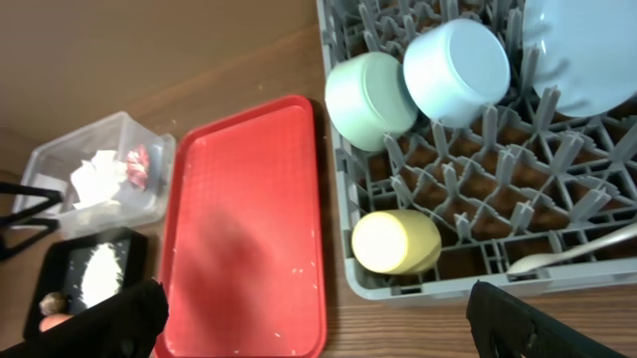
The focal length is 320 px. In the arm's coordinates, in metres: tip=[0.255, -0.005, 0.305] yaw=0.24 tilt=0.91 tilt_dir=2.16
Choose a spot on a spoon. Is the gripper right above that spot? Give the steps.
Spoon: pixel (538, 260)
Going straight down, the gripper lands at: (429, 311)
Error right in the image ≈ 0.110 m
Error up in the image ≈ 0.044 m
Image right, in the arm's axes = (cos(yaw), sin(yaw)) = (cos(0.24), sin(0.24)) = (0.971, 0.238)
Image up, in the arm's axes = (-sin(yaw), cos(yaw)) = (-0.238, 0.971)
Move = error right * image right + error up * image up = 0.110 * (0.971, 0.238) + 0.044 * (-0.238, 0.971) = (0.096, 0.069) m
Target = tip + move = (0.255, -0.005) + (0.096, 0.069) = (0.351, 0.064) m
Distance to move = sqrt(0.096^2 + 0.069^2) = 0.118 m
Lined up (within 0.02 m)? 0.118 >= 0.02, so no
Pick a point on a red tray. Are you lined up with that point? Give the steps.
Red tray: pixel (242, 269)
Going straight down, the gripper lands at: (429, 311)
Error right in the image ≈ -0.263 m
Error up in the image ≈ 0.059 m
Image right, in the arm's axes = (cos(yaw), sin(yaw)) = (cos(0.24), sin(0.24)) = (0.971, 0.238)
Image up, in the arm's axes = (-sin(yaw), cos(yaw)) = (-0.238, 0.971)
Move = error right * image right + error up * image up = -0.263 * (0.971, 0.238) + 0.059 * (-0.238, 0.971) = (-0.269, -0.005) m
Target = tip + move = (0.255, -0.005) + (-0.269, -0.005) = (-0.014, -0.010) m
Distance to move = sqrt((-0.269)^2 + (-0.005)^2) = 0.269 m
Lined up (within 0.02 m)? 0.269 >= 0.02, so no
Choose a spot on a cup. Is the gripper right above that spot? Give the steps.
Cup: pixel (456, 61)
Going straight down, the gripper lands at: (429, 311)
Error right in the image ≈ 0.068 m
Error up in the image ≈ 0.231 m
Image right, in the arm's axes = (cos(yaw), sin(yaw)) = (cos(0.24), sin(0.24)) = (0.971, 0.238)
Image up, in the arm's axes = (-sin(yaw), cos(yaw)) = (-0.238, 0.971)
Move = error right * image right + error up * image up = 0.068 * (0.971, 0.238) + 0.231 * (-0.238, 0.971) = (0.011, 0.240) m
Target = tip + move = (0.255, -0.005) + (0.011, 0.240) = (0.266, 0.235) m
Distance to move = sqrt(0.011^2 + 0.240^2) = 0.240 m
Lined up (within 0.02 m)? 0.240 >= 0.02, so no
